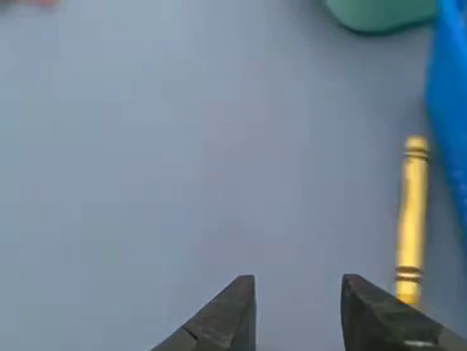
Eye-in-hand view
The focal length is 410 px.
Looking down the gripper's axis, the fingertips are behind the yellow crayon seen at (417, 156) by 9.5 cm.
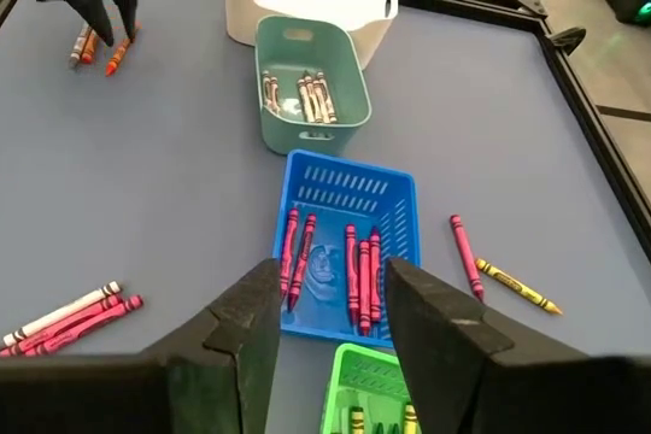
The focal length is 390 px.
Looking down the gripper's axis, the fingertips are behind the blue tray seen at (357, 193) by 24.7 cm.
